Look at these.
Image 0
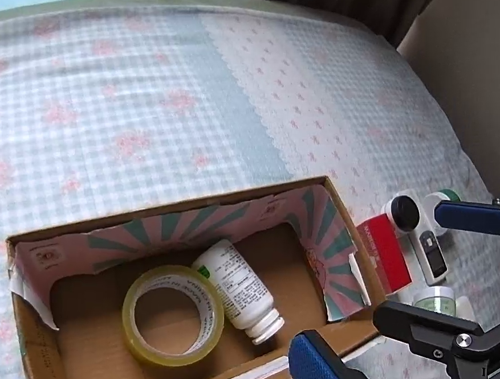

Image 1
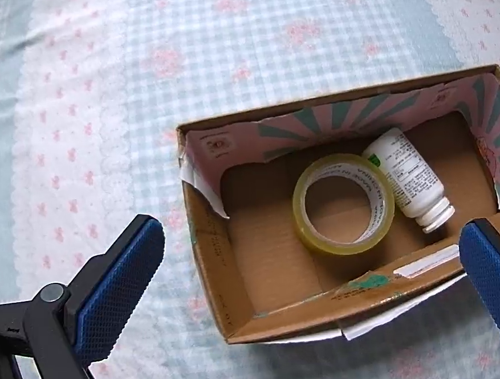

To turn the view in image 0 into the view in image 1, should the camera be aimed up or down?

down

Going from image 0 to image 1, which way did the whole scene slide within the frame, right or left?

right

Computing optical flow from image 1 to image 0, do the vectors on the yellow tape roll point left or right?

left

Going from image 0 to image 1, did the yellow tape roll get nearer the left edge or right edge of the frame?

right edge

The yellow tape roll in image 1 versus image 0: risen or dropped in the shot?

risen

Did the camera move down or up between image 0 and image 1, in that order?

down

